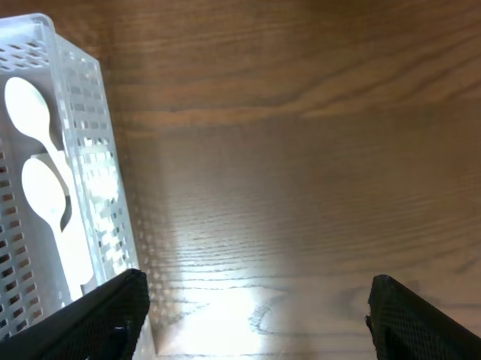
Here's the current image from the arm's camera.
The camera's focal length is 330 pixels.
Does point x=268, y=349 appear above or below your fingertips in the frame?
below

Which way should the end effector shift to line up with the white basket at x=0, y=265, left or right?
left

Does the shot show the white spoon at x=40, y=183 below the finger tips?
no

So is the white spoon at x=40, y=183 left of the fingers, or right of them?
left

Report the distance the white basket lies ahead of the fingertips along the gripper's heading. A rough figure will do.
16 cm

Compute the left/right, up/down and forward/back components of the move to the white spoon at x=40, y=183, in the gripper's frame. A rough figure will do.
21 cm left / 6 cm down / 21 cm forward

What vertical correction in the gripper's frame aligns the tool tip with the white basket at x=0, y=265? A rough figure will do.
12 cm down

